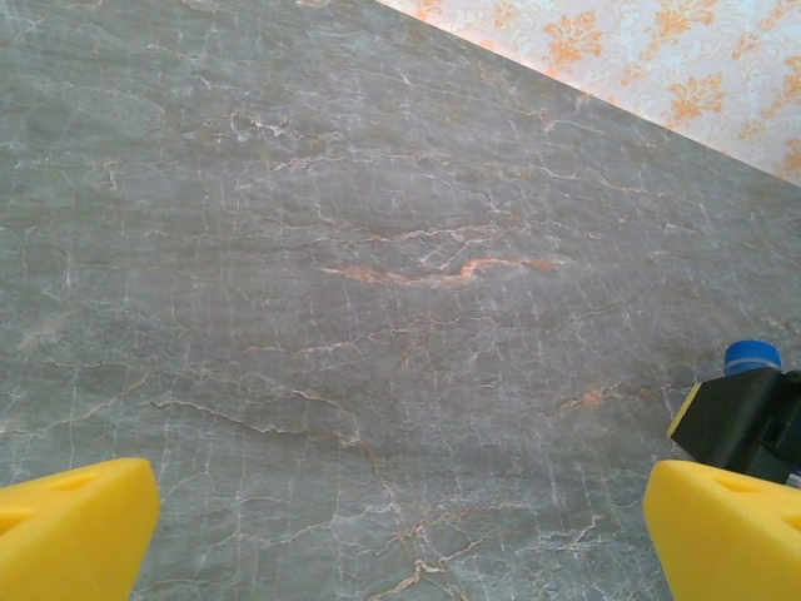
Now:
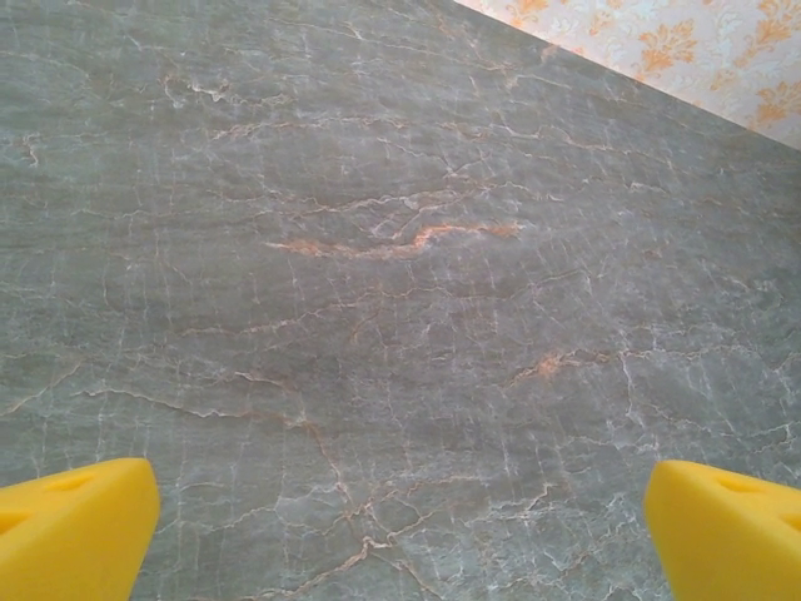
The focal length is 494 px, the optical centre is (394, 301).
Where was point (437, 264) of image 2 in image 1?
[483, 295]
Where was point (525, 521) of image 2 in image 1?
[574, 553]
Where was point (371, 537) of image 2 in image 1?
[423, 561]
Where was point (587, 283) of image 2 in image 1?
[627, 319]
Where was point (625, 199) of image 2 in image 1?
[660, 239]
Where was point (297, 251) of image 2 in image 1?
[351, 276]
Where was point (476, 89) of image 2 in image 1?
[515, 132]
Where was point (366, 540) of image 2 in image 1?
[418, 563]
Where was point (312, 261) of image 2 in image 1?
[365, 286]
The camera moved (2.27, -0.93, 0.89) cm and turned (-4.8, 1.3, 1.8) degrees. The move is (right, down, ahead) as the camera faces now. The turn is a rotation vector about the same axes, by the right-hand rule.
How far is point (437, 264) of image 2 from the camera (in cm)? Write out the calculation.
Match in image 1: (483, 295)
Lens distortion: small
Without the rotation = (483, 295) rotated by (4.8, -1.3, -1.8) degrees = (471, 251)
Parallax in x = 471 - 437 = 34 px
Pixels from centre = 471 - 394 = 77 px
Depth = (focal length * move right - pixels from centre * move ahead) / parallax = (494 * 2.27 - 77 * 0.89) / 34 = (1121.38 - 68.53) / 34 = 1052.85 / 34 = 31.0 cm
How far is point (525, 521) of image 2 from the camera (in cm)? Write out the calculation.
Match in image 1: (574, 553)
Lens distortion: small
Without the rotation = (574, 553) rotated by (4.8, -1.3, -1.8) degrees = (562, 496)
Parallax in x = 562 - 525 = 37 px
Pixels from centre = 562 - 394 = 168 px
Depth = (focal length * move right - pixels from centre * move ahead) / parallax = (494 * 2.27 - 168 * 0.89) / 37 = (1121.38 - 149.52) / 37 = 971.86 / 37 = 26.3 cm
